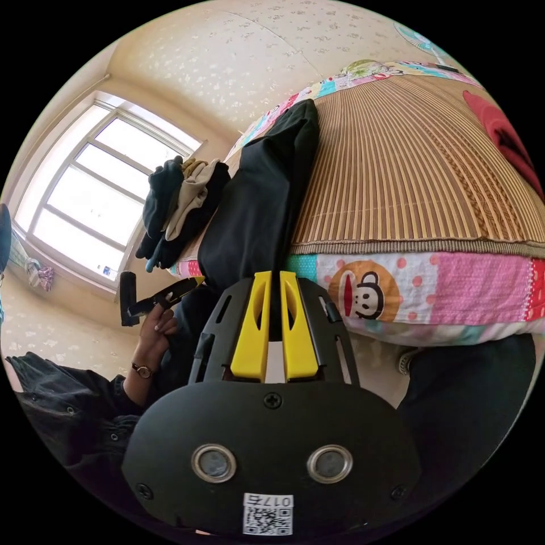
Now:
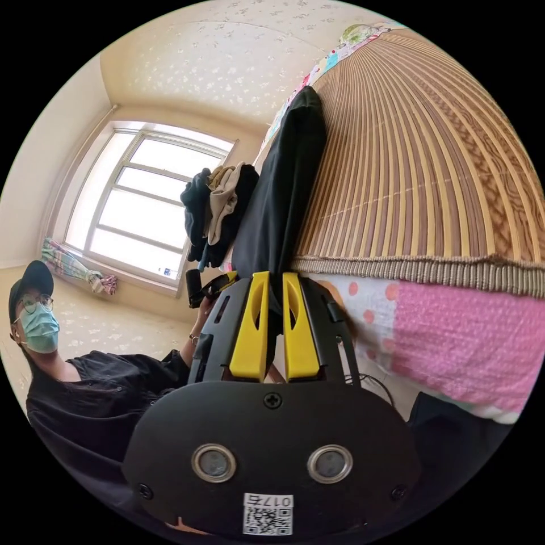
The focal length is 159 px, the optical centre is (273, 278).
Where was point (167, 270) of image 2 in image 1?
[106, 269]
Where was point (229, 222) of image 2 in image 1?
[193, 217]
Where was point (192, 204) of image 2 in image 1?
[161, 189]
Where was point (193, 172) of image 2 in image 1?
[154, 164]
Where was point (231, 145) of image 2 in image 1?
[198, 144]
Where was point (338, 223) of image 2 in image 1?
[371, 218]
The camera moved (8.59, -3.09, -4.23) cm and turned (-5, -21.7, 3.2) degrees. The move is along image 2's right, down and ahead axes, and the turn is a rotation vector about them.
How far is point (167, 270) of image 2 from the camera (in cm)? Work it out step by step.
Match in image 1: (106, 269)
Lens distortion: too large to triangulate
Estimated depth ≈ 156.9 cm
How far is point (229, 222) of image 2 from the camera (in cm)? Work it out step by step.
Match in image 1: (193, 217)
Lens distortion: too large to triangulate
Estimated depth ≈ 60.6 cm
